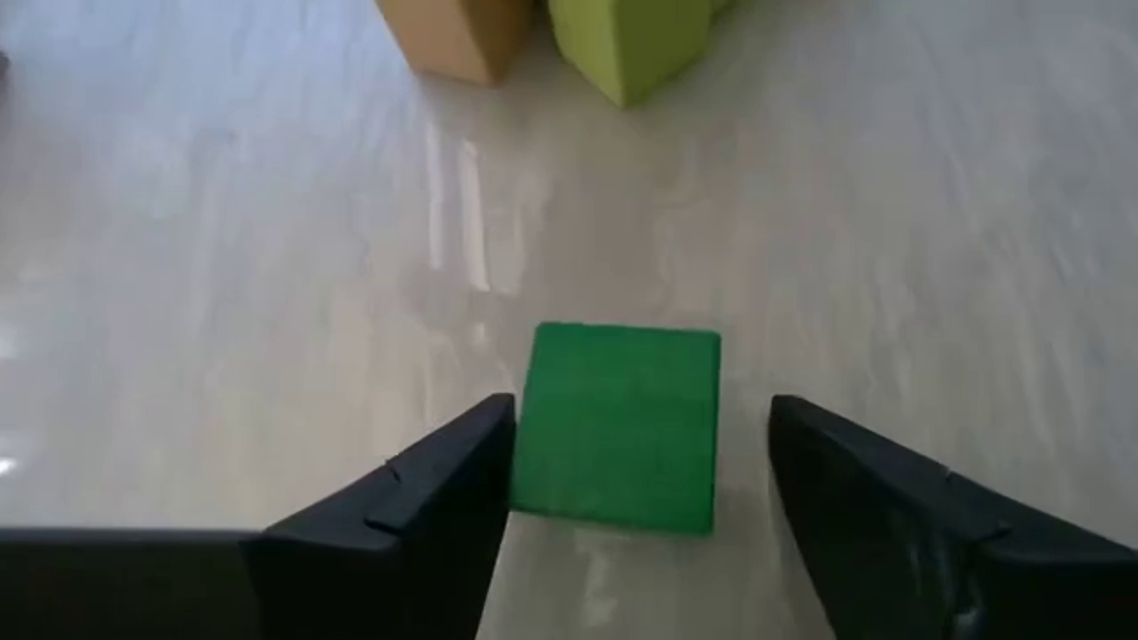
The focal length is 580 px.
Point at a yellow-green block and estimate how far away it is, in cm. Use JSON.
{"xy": [633, 43], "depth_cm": 12.2}
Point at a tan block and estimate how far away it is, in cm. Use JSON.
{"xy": [452, 32], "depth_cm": 13.3}
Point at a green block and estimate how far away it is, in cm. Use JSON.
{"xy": [621, 427], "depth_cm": 9.0}
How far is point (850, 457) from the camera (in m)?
0.08
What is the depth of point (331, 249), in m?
0.13
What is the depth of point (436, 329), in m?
0.12
